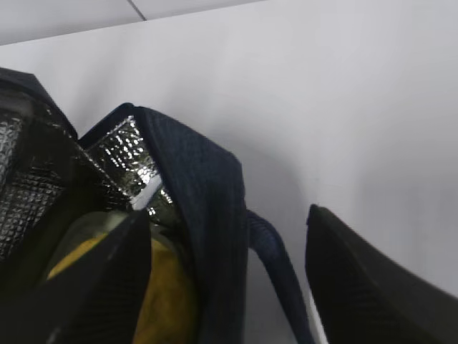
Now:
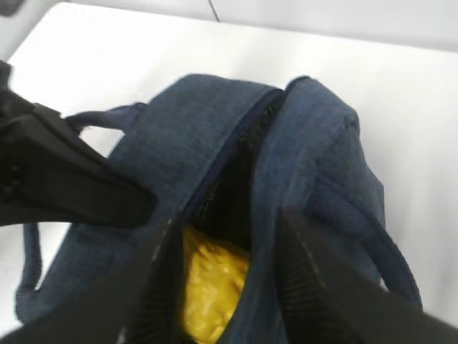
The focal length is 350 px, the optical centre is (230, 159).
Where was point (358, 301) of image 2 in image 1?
on the gripper
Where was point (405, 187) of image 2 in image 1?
[446, 139]
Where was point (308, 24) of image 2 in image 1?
out of view
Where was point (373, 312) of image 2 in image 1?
on the gripper
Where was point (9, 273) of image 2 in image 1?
out of view
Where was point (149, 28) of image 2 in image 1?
[69, 43]
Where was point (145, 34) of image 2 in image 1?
[66, 52]
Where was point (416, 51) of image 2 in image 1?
out of view
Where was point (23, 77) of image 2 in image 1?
out of view
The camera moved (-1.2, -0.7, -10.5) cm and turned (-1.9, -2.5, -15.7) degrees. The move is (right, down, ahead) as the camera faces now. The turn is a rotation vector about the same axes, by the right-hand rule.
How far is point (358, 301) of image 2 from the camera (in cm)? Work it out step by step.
Same point in image 1: it moves with the camera, so can't triangulate
Estimated depth ≈ 6.8 cm
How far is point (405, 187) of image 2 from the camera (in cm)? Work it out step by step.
Same point in image 1: (446, 139)
Lens distortion: small
With the camera's turn undone = (446, 139) rotated by (1.9, 2.5, 15.7) degrees = (466, 190)
Disparity in x = 466 - 405 = 61 px
Pixels from centre = 466 - 230 = 236 px
Depth = (focal length * move right - pixels from centre * move ahead) / disparity = (350 * (-1.2) - 236 * (-10.5)) / 61 = (-420 - (-2478)) / 61 = 2058 / 61 = 33.7 cm
